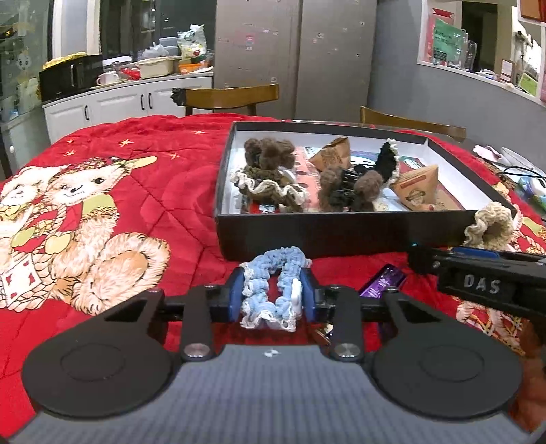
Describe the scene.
A black gripper reaches over a table covered in red fabric, with a blue and white scrunchie between its jaws. Behind it is an open black-sided box holding scrunchies and other small items. Wooden chairs, a white cabinet and tall grey doors are in the background.
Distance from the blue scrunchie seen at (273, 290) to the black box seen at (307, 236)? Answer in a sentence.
The segment joining the black box seen at (307, 236) and the blue scrunchie seen at (273, 290) has a length of 4.6 centimetres.
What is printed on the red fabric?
It has cream and tan teddy bears printed on it.
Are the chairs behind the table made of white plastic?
No, they look like brown wood.
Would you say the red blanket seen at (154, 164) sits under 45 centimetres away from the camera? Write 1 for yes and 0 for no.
1
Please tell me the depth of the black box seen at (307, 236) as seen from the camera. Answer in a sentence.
Seen from the camera, the black box seen at (307, 236) lies at a depth of 17.6 centimetres.
